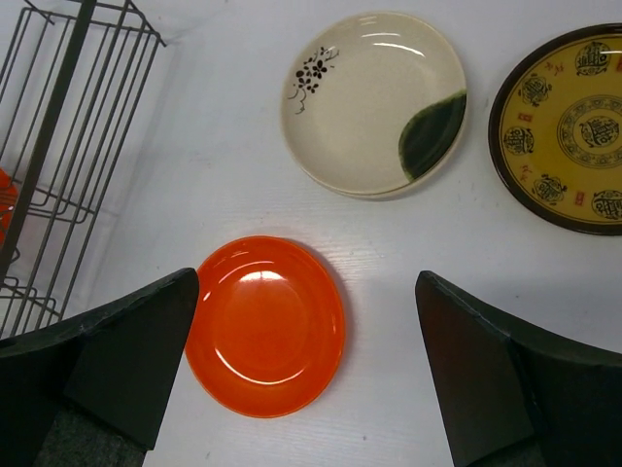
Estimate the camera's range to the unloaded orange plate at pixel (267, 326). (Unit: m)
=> The camera is separated from the unloaded orange plate at pixel (267, 326) by 0.330 m.
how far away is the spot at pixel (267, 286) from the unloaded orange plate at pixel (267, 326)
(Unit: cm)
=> The unloaded orange plate at pixel (267, 326) and the spot at pixel (267, 286) are 3.4 cm apart.
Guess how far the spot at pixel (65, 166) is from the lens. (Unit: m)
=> The depth of the spot at pixel (65, 166) is 0.416 m.
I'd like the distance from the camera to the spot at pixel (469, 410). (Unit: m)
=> Looking through the camera, the spot at pixel (469, 410) is about 0.096 m away.
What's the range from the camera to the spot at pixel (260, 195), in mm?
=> Relative to the camera, the spot at pixel (260, 195) sits at a depth of 350 mm.
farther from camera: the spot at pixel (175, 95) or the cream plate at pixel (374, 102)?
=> Of the spot at pixel (175, 95) and the cream plate at pixel (374, 102), the one with the larger depth is the spot at pixel (175, 95).
